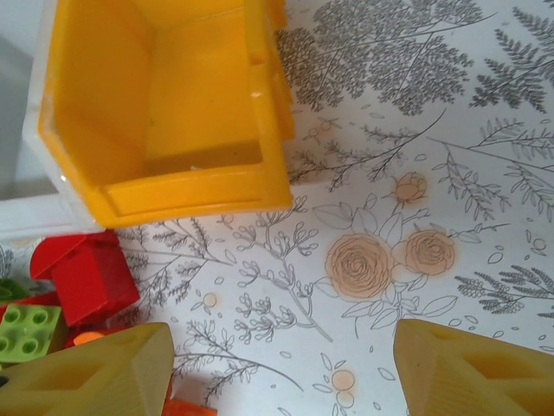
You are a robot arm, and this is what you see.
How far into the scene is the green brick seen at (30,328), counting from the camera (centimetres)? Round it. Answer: 20
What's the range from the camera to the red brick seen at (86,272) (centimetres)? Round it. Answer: 21
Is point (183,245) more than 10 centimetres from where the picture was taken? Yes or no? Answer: yes
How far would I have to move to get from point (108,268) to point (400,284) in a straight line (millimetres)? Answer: 182
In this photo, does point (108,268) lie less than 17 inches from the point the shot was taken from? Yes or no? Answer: yes
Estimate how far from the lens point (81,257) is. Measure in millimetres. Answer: 212
